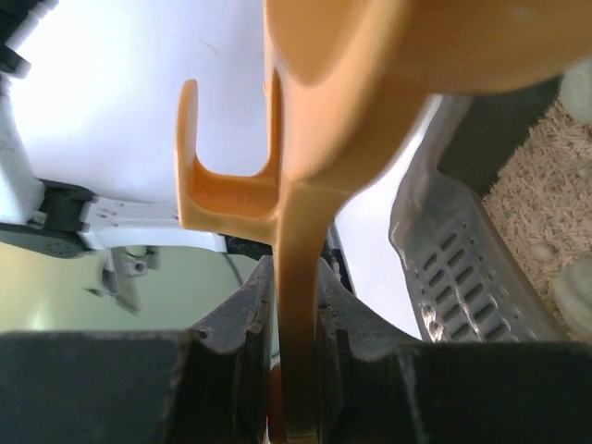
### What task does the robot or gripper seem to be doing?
It seems to be lifting or moving a curved orange item near a grey slotted container.

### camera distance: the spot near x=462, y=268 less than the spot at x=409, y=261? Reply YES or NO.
YES

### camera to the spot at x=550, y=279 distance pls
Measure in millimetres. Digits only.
176

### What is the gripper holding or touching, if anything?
A smooth orange object

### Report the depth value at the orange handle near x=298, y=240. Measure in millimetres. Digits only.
78

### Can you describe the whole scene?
A dark two-fingered gripper holds a smooth, curved orange object close to the camera. On the right is a grey slotted container beside a rough beige area with pale rounded objects. A white surface, a blurry white and black mechanical arm and a greenish surface appear on the left.

